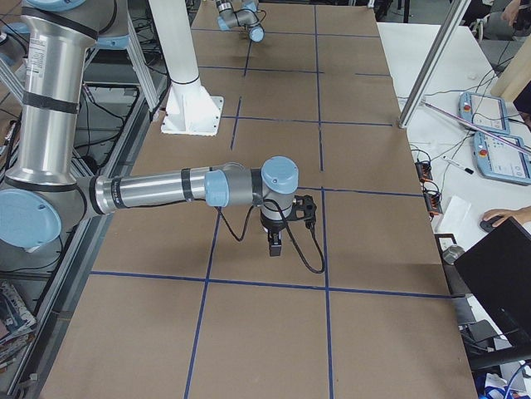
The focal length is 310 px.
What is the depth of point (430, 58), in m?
1.166
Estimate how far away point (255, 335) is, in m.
0.929
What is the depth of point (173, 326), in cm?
94.2
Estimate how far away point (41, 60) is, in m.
0.529
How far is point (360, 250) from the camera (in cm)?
109.0
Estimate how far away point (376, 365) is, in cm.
88.2
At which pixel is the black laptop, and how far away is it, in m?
(495, 271), 0.839 m
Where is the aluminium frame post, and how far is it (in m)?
(452, 19), 1.029 m
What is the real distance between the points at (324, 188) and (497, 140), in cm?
93.7
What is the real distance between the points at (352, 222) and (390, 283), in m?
0.251
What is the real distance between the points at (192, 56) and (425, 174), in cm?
111.4
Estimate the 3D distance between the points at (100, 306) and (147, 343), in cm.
20.4
